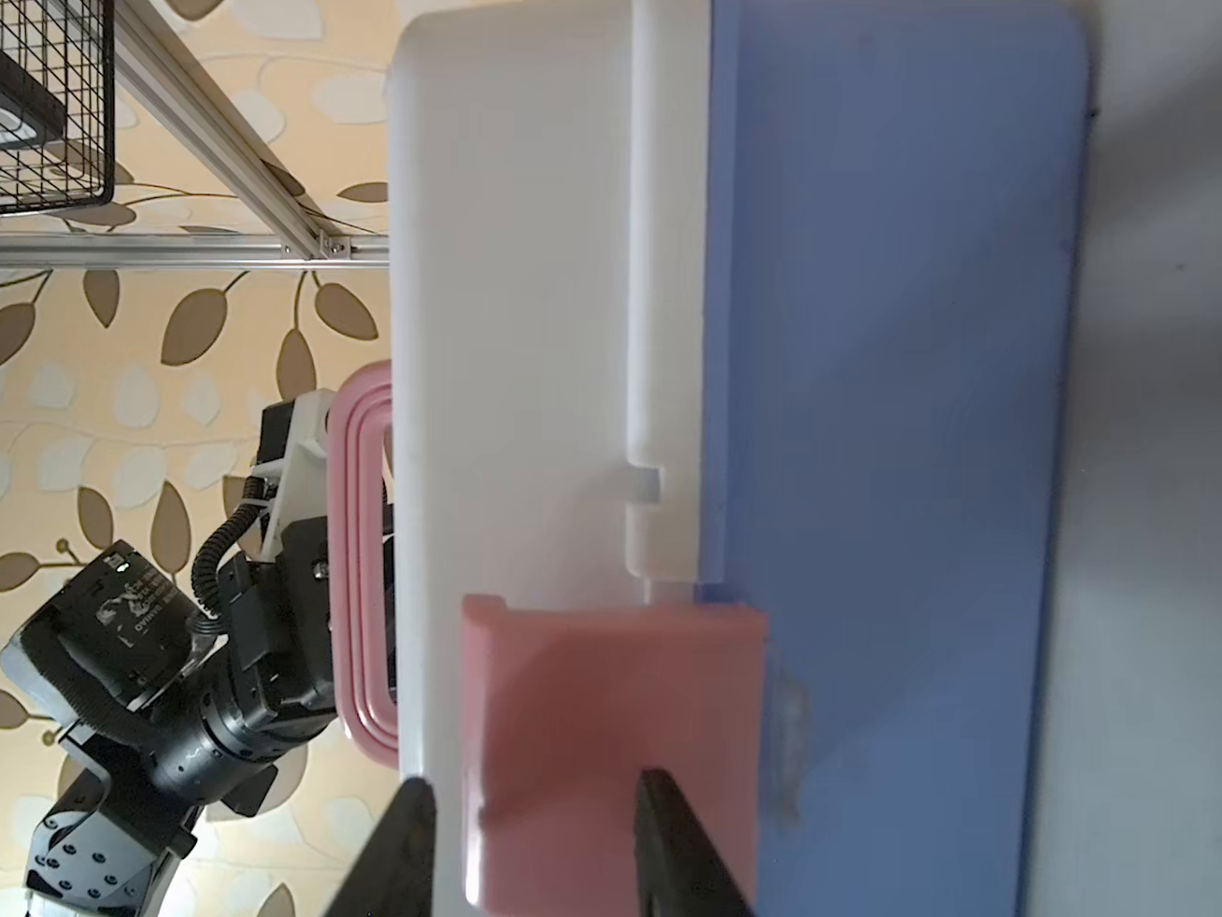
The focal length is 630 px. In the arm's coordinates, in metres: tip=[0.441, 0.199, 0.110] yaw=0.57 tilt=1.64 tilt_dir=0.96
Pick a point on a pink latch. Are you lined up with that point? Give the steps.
Pink latch: pixel (606, 727)
Spot straight below the gripper: (550, 806)
Gap right in the image ≈ 0.010 m
Gap up in the image ≈ -0.005 m (measured in the arm's xy plane; from this camera angle, the point appears above the landing spot)
Image right, in the arm's axes = (cos(yaw), sin(yaw)) = (cos(0.57), sin(0.57)) = (0.842, 0.540)
Image up, in the arm's axes = (-sin(yaw), cos(yaw)) = (-0.540, 0.842)
Move = gap right × image right + gap up × image up = 0.010 × (0.842, 0.540) + (-0.005) × (-0.540, 0.842) = (0.011, 0.001) m
Goal = tip + move = (0.441, 0.199) + (0.011, 0.001) = (0.452, 0.200) m
Distance to move = √(0.011² + 0.001²) = 0.011 m
Lined up (within 0.02 m)? 0.011 < 0.02, so yes
